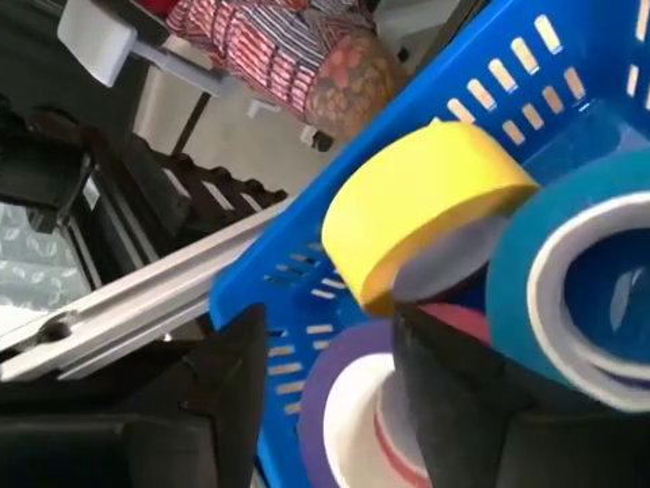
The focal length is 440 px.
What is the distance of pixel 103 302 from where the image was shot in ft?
0.511

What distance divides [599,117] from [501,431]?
5.42 inches

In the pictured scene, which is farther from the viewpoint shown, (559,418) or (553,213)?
(553,213)

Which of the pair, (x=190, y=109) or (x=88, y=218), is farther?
(x=190, y=109)

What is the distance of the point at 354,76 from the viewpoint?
46.0cm

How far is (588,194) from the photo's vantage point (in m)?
0.104

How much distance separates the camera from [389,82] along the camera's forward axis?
17.94 inches

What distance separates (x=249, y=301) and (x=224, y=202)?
0.567 feet

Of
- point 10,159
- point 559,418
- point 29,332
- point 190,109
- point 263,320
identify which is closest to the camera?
point 559,418

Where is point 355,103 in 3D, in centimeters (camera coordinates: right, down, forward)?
(3.1, -14.8, 46.4)

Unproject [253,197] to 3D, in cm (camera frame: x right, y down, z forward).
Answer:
(-6.2, -4.1, 37.7)

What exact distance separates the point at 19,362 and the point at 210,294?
0.069 metres

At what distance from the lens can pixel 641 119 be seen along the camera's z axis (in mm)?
147

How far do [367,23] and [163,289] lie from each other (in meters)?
0.448

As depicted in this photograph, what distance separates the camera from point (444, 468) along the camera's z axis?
0.261 feet

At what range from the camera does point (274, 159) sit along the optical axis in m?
1.256

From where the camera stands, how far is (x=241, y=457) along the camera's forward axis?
2.99 inches

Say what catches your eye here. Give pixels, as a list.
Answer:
- purple roll (348, 400)
- blue slotted plastic basket (489, 82)
- yellow roll (421, 202)
